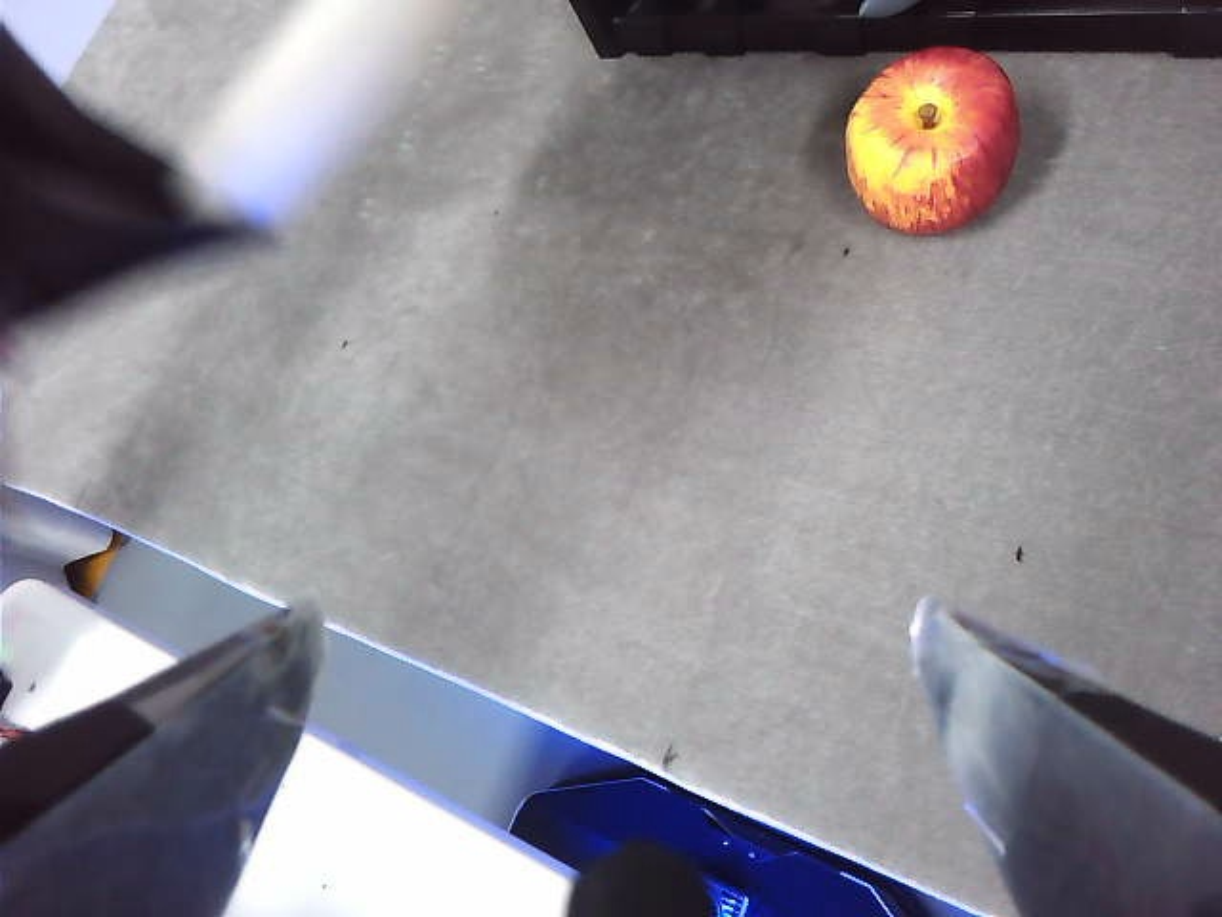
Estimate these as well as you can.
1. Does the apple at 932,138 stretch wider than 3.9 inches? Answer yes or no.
no
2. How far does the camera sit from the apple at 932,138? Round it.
Roughly 14 inches from the viewpoint.
